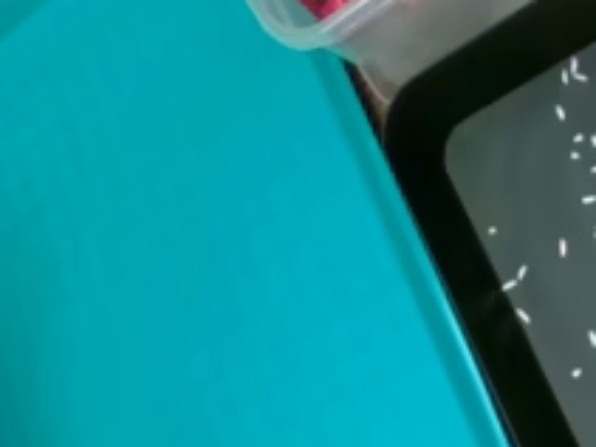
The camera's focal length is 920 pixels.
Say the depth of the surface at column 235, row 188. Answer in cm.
Approximately 43.2 cm.
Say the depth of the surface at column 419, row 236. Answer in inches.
Approximately 14.4 in.
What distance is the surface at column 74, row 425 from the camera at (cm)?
Approximately 45.7 cm.
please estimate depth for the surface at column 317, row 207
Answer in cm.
Approximately 41.0 cm.
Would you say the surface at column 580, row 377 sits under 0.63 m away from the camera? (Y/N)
Y.
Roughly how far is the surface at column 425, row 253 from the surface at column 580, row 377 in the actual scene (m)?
Approximately 0.076 m.
